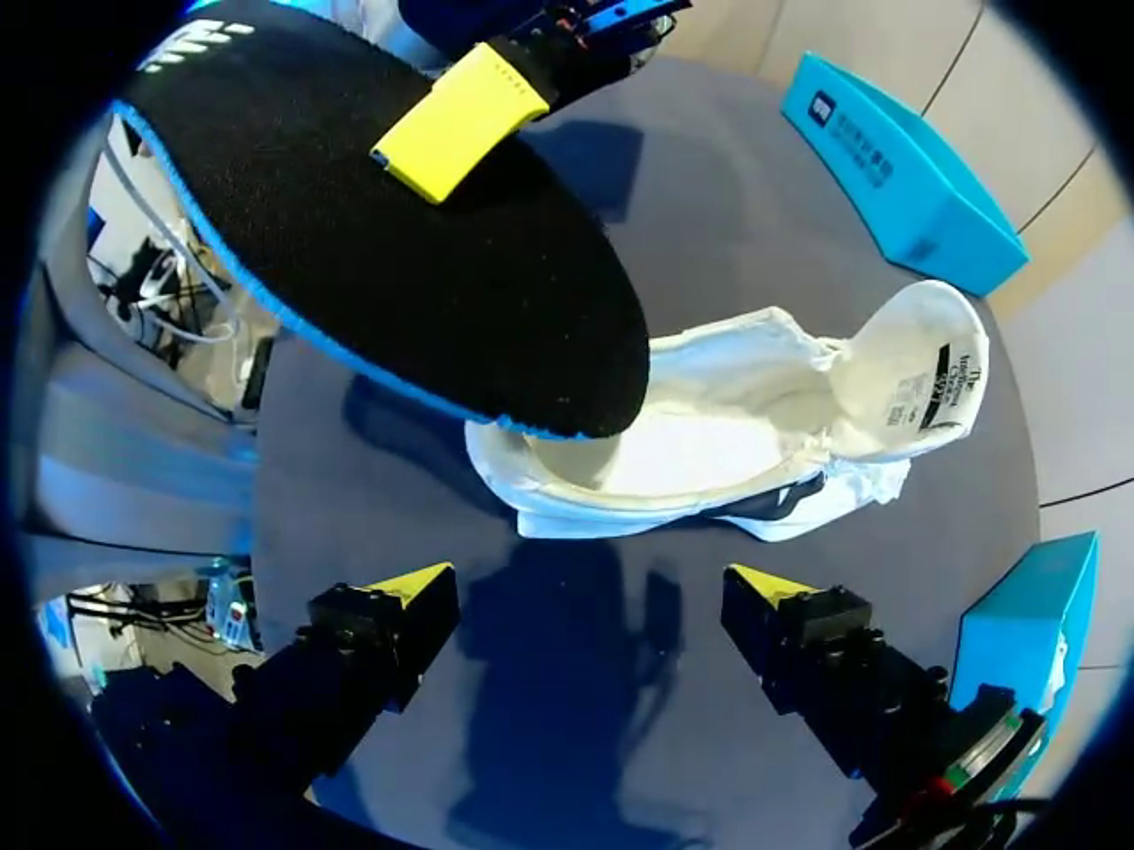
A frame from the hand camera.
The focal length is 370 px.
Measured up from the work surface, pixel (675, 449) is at 3 cm.
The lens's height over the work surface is 22 cm.
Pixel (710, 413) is 4 cm above the work surface.
